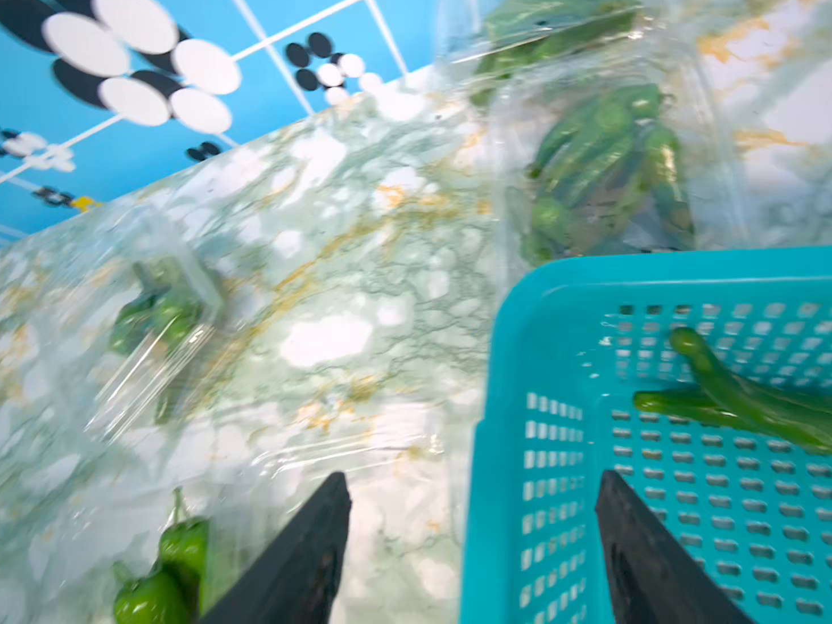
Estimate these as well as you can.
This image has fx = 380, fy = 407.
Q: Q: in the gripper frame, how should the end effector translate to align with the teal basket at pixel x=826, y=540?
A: 16.9 centimetres right and 9.5 centimetres down, roughly.
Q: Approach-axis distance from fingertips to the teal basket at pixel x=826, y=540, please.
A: 4.6 centimetres forward.
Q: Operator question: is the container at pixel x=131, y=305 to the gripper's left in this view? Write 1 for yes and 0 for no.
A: 1
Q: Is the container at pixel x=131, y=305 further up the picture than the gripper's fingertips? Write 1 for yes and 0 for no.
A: 1.
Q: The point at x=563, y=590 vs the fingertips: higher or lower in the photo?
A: The point at x=563, y=590 is lower in the photo.
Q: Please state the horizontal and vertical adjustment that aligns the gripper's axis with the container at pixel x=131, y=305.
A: You'd move 26.1 centimetres left and 6.5 centimetres down.
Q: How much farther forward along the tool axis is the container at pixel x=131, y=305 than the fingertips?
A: Close to 19.3 centimetres.
